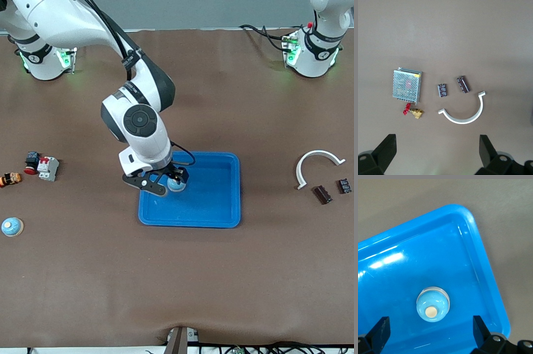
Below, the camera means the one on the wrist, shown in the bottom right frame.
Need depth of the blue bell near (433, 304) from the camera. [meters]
Depth: 0.24 m.
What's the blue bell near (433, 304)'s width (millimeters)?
I'd put it at 61 mm.
